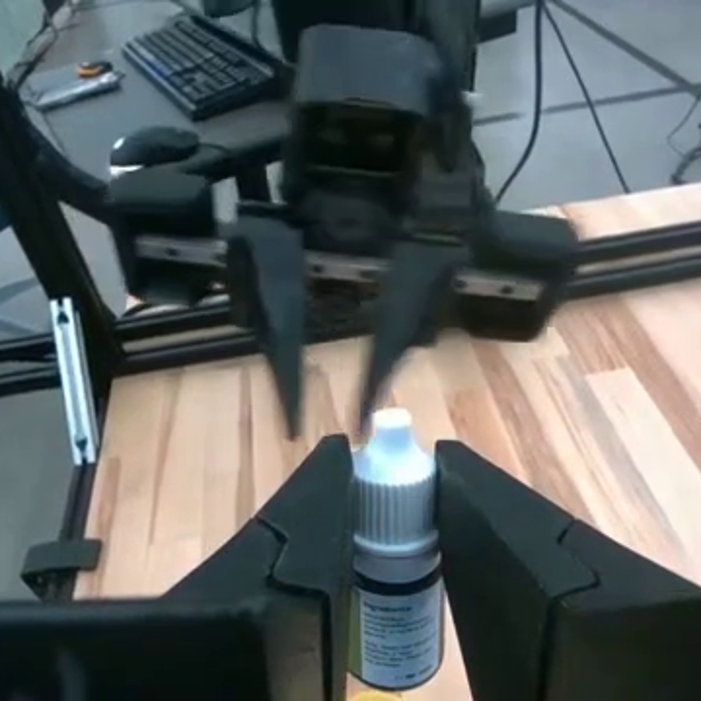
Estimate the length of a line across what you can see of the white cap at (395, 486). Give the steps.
Actual span ~ 2.3 cm
Edge pixels: (395, 409), (395, 555)
Apparent span = 555 - 409 = 146 px
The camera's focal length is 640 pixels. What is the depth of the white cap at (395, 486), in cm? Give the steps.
Depth = focal length * actual span / apparent span = 640 * 2.3 / 146 = 10.1 cm
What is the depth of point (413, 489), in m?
0.098
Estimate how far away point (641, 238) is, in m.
0.695
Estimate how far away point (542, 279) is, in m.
0.264
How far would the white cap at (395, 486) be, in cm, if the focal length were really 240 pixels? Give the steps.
Depth = focal length * actual span / apparent span = 240 * 2.3 / 146 = 3.8 cm
